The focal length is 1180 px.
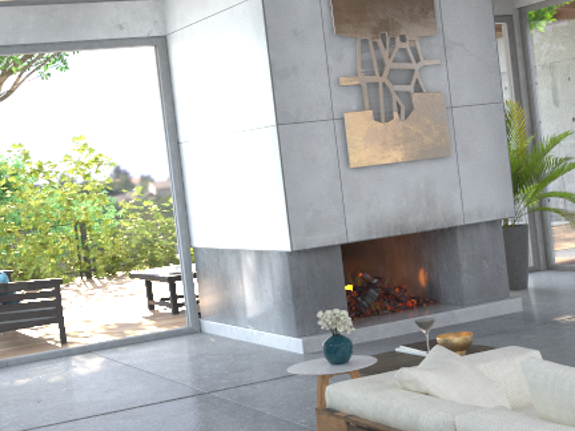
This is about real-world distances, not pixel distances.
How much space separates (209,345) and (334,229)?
1655 millimetres

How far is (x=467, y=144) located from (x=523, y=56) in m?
3.16

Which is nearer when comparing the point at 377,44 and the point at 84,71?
the point at 377,44

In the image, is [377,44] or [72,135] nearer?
[377,44]

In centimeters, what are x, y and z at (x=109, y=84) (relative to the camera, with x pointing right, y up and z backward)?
(-156, 115, -1038)

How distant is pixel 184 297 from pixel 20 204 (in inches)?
66.5

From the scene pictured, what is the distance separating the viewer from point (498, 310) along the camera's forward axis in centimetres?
952

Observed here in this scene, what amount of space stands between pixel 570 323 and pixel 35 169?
15.2ft

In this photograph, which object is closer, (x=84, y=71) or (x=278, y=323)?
(x=278, y=323)

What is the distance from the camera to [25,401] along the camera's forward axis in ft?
26.9

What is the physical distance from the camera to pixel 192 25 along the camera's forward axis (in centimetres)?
996

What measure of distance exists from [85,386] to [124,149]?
2.64 meters

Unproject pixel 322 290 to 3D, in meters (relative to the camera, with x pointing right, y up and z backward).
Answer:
(0.27, -0.57, -8.99)

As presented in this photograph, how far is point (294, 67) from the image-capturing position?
877 cm

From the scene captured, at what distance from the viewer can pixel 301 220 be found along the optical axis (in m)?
8.77

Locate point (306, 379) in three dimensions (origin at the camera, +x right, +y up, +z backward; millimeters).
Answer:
(127, -1076, -7749)

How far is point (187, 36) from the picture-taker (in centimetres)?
1010

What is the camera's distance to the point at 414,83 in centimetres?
916

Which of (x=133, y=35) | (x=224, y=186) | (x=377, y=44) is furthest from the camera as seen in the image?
(x=133, y=35)

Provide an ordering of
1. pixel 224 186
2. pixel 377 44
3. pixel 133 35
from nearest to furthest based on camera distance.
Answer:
1. pixel 377 44
2. pixel 224 186
3. pixel 133 35

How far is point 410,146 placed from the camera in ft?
30.0

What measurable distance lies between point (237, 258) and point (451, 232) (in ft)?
5.81

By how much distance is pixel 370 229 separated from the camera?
9024mm
